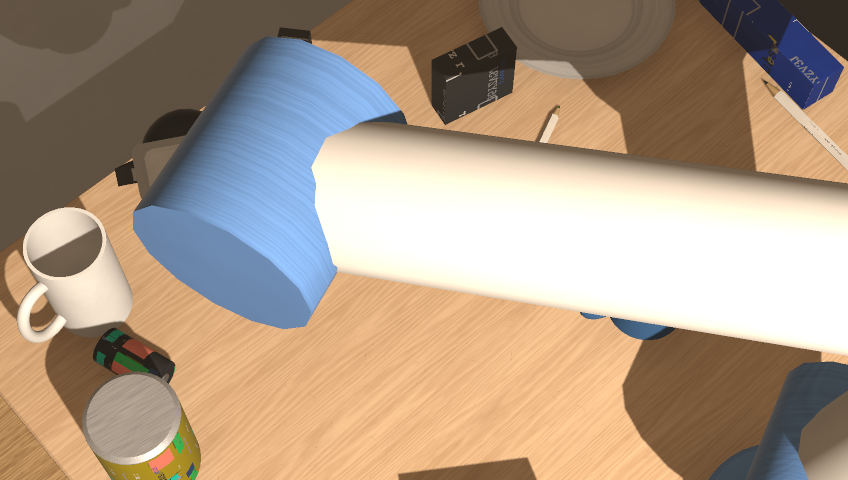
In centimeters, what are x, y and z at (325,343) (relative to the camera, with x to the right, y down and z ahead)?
(-8.4, 8.9, 115.4)

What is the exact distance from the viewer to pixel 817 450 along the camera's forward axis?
2.825 feet

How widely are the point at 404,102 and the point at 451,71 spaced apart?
8.7 centimetres

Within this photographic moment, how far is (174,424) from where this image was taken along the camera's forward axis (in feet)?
3.29

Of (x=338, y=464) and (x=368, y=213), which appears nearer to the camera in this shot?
(x=368, y=213)

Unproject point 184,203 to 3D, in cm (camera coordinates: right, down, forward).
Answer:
(-12.0, -1.8, 67.4)

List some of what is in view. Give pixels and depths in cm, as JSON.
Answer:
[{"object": "box", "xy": [473, 75], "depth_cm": 121.0}, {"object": "mug", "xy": [82, 293], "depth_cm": 108.4}]

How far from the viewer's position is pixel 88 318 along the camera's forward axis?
3.687ft

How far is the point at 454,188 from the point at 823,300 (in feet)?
0.61

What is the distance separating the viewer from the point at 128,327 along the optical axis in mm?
1161

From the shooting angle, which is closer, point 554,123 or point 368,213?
point 368,213

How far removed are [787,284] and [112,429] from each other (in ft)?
1.84

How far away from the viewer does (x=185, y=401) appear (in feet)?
3.70

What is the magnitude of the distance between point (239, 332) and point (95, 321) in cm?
12.1

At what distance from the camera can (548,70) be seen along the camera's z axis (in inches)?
49.91

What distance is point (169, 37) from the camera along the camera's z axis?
160.2cm

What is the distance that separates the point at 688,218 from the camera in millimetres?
644

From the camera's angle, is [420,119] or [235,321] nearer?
[235,321]
